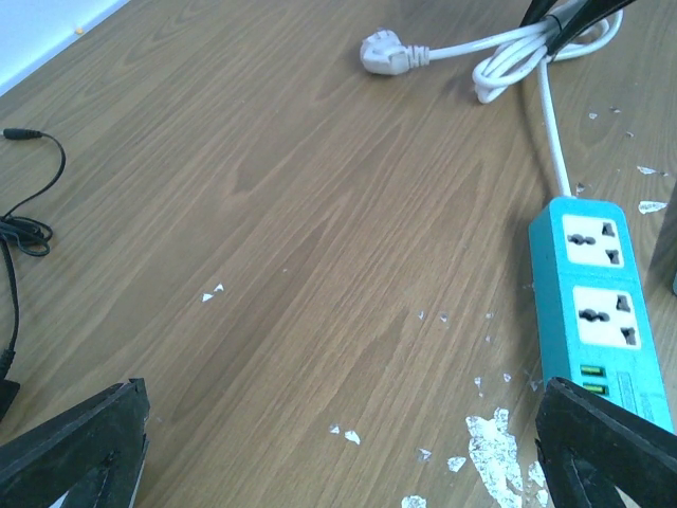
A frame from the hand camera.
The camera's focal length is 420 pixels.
fingertip-to-plug located at (384, 55) lateral offset: right: 4 cm
fingertip-to-blue cube socket located at (590, 307) lateral offset: right: 14 cm
